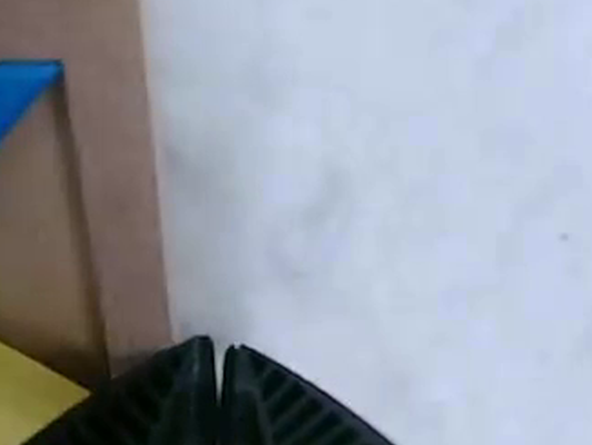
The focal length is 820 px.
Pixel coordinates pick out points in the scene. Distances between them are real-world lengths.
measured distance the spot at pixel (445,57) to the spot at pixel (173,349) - 5.7 cm
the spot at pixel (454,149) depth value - 10.8 cm
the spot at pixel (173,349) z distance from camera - 12.2 cm
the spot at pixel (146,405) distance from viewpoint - 11.2 cm
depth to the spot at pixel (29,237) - 11.6 cm
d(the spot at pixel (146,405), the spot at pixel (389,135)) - 4.9 cm
